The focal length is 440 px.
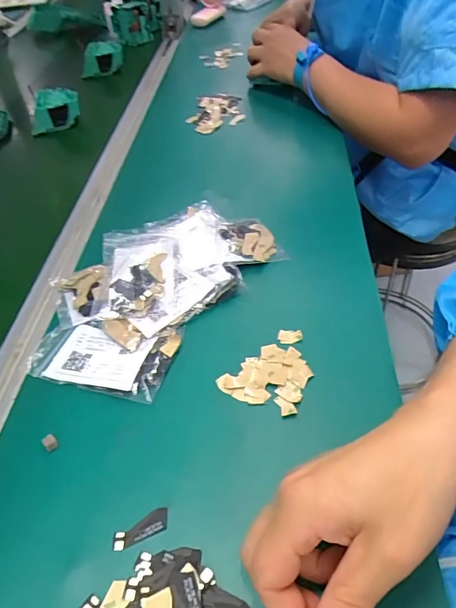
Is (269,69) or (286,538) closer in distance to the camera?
(286,538)

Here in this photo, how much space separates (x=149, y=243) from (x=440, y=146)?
0.382 meters

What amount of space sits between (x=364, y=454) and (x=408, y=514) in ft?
0.104

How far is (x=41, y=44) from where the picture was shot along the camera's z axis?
1.031 m

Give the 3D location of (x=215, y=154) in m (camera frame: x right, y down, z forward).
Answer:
(-0.019, -0.228, 0.674)

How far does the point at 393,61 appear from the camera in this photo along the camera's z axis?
1.871ft

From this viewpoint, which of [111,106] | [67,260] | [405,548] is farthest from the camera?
[111,106]

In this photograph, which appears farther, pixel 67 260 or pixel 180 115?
pixel 180 115

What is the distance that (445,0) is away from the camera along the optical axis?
0.465 meters

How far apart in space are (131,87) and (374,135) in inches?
25.44

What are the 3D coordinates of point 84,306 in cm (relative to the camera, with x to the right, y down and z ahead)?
(-13.2, 0.3, 41.1)

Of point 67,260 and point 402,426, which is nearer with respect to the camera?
point 402,426

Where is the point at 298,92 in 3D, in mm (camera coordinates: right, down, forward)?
(110, -332, 697)

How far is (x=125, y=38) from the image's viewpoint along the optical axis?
960 millimetres

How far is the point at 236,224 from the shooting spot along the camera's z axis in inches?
18.39

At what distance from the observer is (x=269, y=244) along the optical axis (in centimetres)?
45.2

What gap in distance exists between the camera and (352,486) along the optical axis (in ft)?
0.692

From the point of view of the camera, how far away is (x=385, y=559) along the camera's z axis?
0.199 meters

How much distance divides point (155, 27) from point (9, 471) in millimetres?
1015

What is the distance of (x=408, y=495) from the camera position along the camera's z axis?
210 mm

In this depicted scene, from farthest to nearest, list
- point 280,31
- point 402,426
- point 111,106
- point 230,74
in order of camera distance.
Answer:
1. point 111,106
2. point 230,74
3. point 280,31
4. point 402,426

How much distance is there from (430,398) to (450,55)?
1.343 feet
